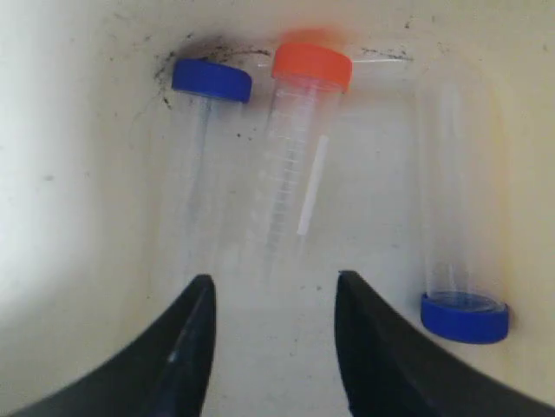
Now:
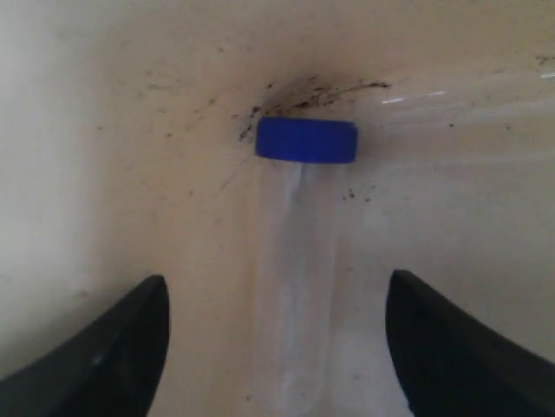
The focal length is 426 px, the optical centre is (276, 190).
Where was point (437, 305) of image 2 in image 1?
on the gripper
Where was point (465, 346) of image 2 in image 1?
on the gripper
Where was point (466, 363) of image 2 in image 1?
on the gripper
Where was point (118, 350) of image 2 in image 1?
on the gripper
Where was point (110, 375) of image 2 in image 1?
on the gripper
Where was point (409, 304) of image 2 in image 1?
on the gripper
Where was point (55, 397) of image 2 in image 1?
on the gripper
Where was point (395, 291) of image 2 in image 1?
on the gripper
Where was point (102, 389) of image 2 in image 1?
on the gripper
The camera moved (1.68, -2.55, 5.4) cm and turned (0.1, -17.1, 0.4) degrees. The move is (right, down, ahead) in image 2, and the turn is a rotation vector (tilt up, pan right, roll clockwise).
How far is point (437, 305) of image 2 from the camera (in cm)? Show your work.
Same point in image 1: it moves with the camera, so can't triangulate
Depth by eye: about 9.7 cm
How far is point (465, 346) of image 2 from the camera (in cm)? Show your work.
Same point in image 1: it moves with the camera, so can't triangulate
Depth by eye: about 8.1 cm
